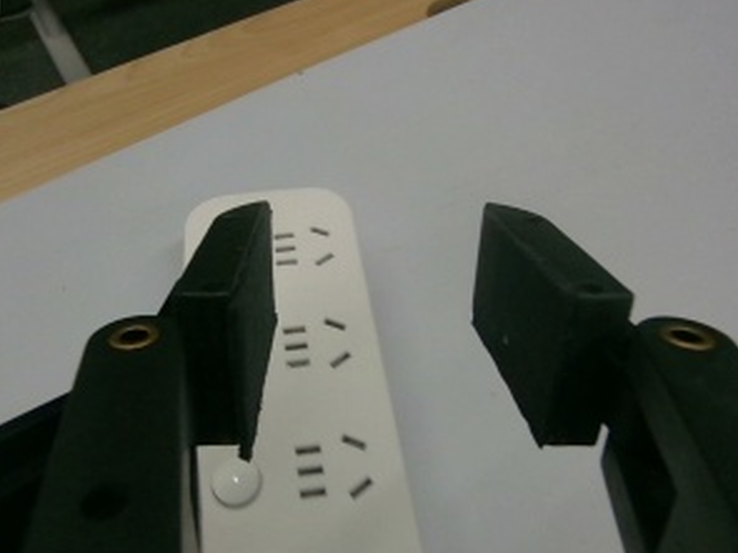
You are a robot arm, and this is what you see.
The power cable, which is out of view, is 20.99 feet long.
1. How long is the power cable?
The power cable is 20.99 feet long.
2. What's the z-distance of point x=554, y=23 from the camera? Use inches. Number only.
14.6
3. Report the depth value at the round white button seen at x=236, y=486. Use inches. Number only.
6.4
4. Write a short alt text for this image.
An open dark gripper above a white power strip on a pale grey tabletop.
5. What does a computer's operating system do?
It manages the computer's hardware and lets other programs run on it.
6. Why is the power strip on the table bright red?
It isn't red; the power strip is white.
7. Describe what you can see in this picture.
Two dark gripper fingers reach into view over a pale grey surface with a wood-coloured edge. A white power strip with several groups of socket slots lies on the surface, partly behind the left finger. Beyond the edge, the top left corner shows a dark area with a light bar across it.
